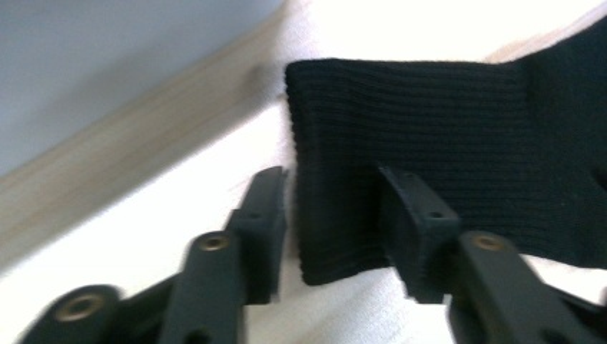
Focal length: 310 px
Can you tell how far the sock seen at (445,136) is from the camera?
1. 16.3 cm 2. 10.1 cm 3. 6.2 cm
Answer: 2.
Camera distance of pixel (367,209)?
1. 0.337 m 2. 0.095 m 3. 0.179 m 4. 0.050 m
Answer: 2.
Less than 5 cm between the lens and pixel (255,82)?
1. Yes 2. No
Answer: 2.
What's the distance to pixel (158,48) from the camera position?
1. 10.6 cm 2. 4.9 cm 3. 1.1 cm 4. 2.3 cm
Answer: 1.
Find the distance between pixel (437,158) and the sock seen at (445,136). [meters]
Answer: 0.008 m
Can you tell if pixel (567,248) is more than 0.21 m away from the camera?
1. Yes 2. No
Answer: 2.
